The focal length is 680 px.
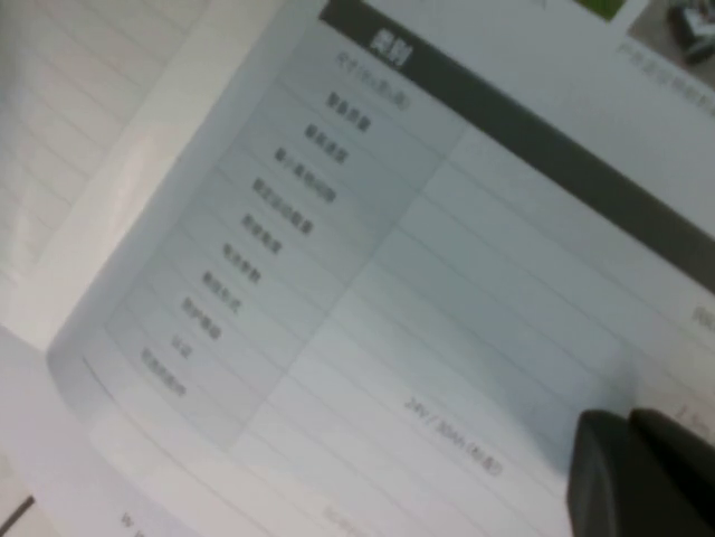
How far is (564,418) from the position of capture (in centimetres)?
13.1

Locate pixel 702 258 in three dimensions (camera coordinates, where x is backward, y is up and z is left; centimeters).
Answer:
(-12.5, 0.4, -6.3)

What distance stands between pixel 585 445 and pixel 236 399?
7.9cm

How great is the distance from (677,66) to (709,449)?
72mm

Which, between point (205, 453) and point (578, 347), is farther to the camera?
point (205, 453)

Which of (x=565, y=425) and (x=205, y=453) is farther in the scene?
(x=205, y=453)

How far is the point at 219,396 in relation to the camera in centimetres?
15.8

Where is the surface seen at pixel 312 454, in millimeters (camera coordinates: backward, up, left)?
(-148, -37, 9)

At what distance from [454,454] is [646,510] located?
2.12 inches

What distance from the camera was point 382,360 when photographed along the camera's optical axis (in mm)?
144

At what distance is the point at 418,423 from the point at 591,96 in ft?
0.242

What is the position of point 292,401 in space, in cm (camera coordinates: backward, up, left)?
(-15.1, -2.6, 1.4)

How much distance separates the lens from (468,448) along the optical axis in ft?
0.447

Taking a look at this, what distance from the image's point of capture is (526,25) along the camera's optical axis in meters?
0.140

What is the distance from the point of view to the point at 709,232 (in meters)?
0.125

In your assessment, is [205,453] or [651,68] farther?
[205,453]

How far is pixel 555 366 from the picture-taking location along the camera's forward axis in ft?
0.433

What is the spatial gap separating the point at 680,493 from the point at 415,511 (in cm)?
6.1

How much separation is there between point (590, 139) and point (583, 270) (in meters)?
0.026

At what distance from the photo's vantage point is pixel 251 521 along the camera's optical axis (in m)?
0.153

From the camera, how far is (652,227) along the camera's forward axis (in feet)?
0.420
